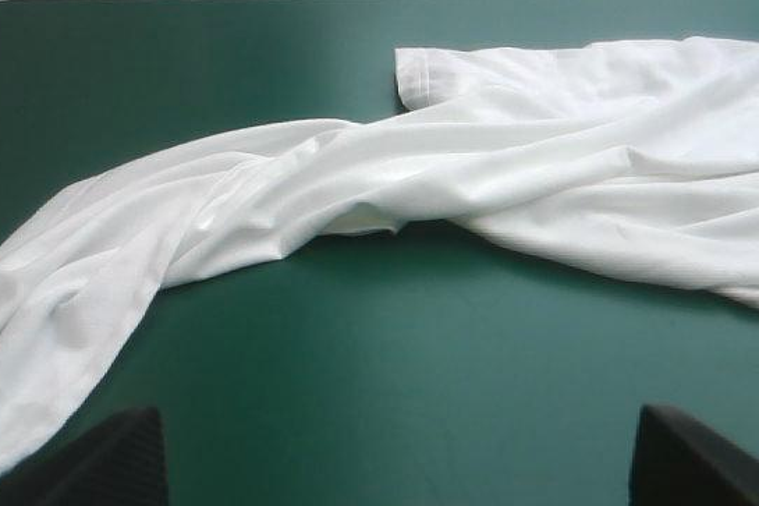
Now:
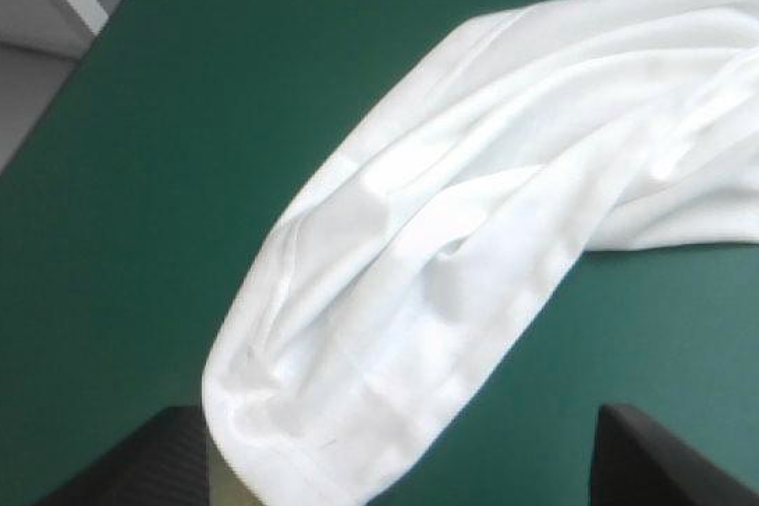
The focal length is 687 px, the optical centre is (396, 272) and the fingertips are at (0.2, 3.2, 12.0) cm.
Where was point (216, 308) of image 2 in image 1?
out of view
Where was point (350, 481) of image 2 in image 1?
[5, 449]
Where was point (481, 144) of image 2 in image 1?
[82, 237]
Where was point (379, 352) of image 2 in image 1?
[23, 376]
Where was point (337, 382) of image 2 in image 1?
out of view
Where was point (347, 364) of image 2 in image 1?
out of view
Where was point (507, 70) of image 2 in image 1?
[96, 199]
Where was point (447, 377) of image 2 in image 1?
[80, 377]
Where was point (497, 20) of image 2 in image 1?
[87, 181]
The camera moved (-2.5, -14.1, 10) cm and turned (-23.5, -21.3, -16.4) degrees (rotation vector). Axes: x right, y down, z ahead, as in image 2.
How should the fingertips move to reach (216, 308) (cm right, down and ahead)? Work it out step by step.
In image 1: out of view, so can't triangulate
Estimated depth ≈ 23.7 cm
Right of the camera = (x − centre x) × depth ÷ focal length = (216 − 396) × 23.7 ÷ 687 = -6.2 cm
Down from the camera = (y − centre y) × depth ÷ focal length = (308 − 272) × 23.7 ÷ 687 = 1.2 cm
From the fingertips = (right, down, depth) − fingertips = (-6.2, 1.2, 23.7) − (0.2, 3.2, 12.0) = (-6.4, -2.0, 11.7) cm
Between the fingers? no
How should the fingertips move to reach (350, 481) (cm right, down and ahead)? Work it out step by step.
In image 1: (5, 449)
Lens distortion: small
Corrected for the turn = (5, 449) rotated by (23.5, 21.3, 16.4) degrees = (303, 89)
Parallax in y = 89 − 481 = -392 px
Pixels from centre = 89 − 272 = -183 px
Depth = (focal length × move down − pixels from centre × move ahead) ÷ parallax = (687 × (-14.1) − (-183) × 10) ÷ (-392) = (-9686.7 − (-1830)) ÷ (-392) = -7856.7 ÷ (-392) = 20.0 cm
Right of the camera = (x − centre x) × depth ÷ focal length = (350 − 396) × 20.0 ÷ 687 = -1.3 cm
Down from the camera = (y − centre y) × depth ÷ focal length = (481 − 272) × 20.0 ÷ 687 = 6.1 cm
From the fingertips = (right, down, depth) − fingertips = (-1.3, 6.1, 20.0) − (0.2, 3.2, 12.0) = (-1.5, 2.9, 8.0) cm
Between the fingers? no
